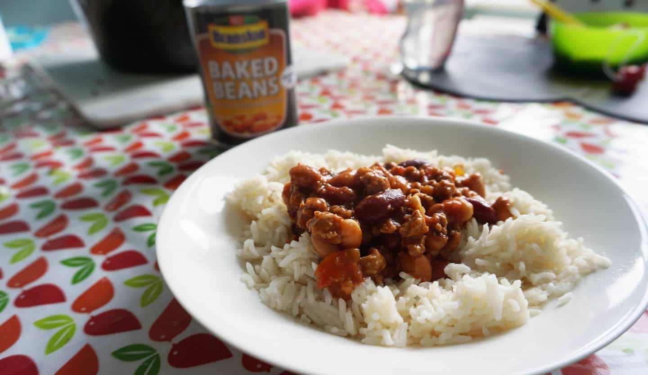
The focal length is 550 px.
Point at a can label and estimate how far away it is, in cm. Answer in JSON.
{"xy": [246, 75], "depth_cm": 39.5}
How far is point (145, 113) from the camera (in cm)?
55.3
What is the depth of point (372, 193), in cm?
29.0
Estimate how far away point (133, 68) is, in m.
0.666
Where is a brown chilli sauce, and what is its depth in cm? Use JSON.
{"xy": [385, 220], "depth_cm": 28.1}
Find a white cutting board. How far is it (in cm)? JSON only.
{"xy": [144, 88], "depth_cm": 61.7}
